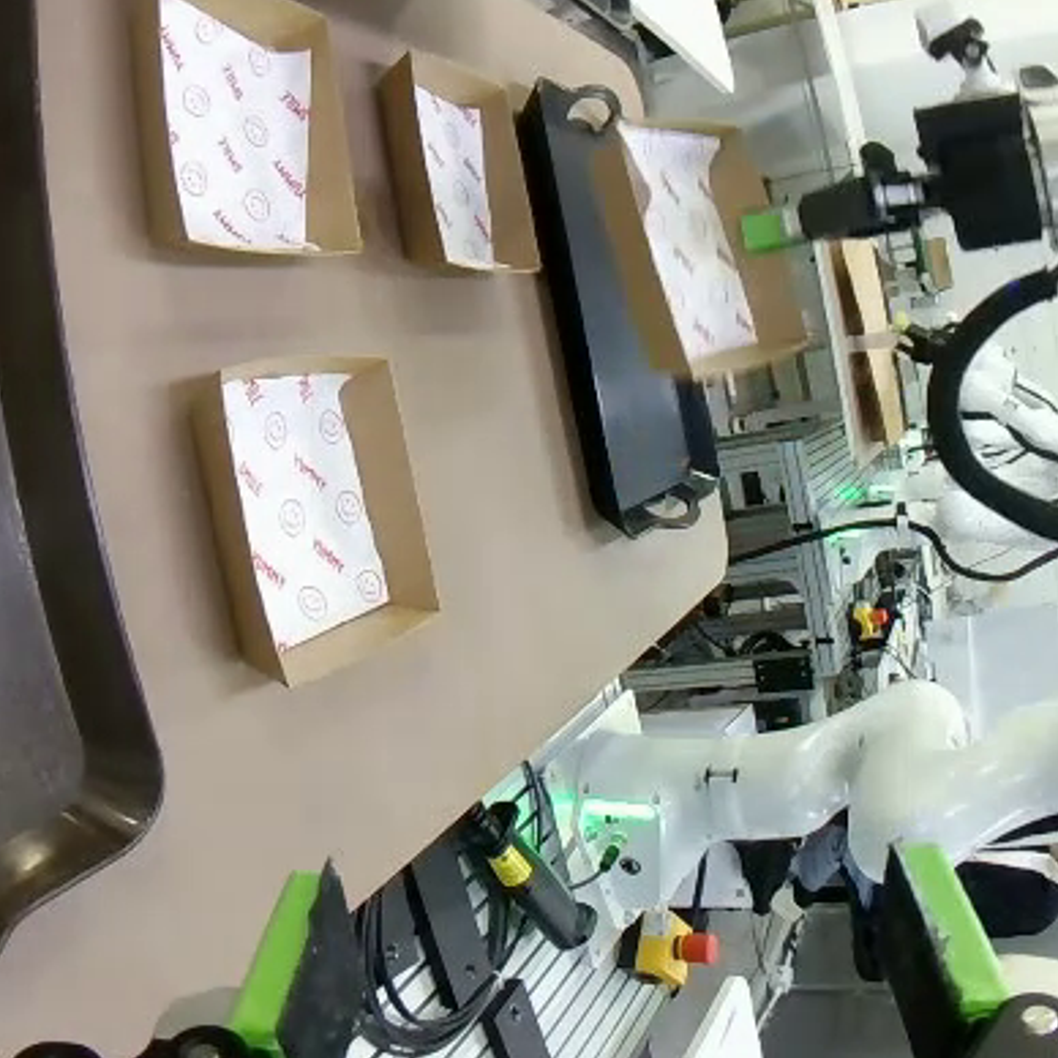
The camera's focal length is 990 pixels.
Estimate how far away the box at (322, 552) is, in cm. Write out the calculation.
Physical span ≈ 15.6 cm
Edge pixels: (283, 359), (346, 664)
Apparent span = √((346 - 283)² + (664 - 359)²) = 311 px
Depth = focal length · physical span / apparent span = 990 · 15.6 / 311 = 49.7 cm
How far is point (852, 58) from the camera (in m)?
3.785
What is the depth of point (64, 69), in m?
0.339
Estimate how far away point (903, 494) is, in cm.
275.5
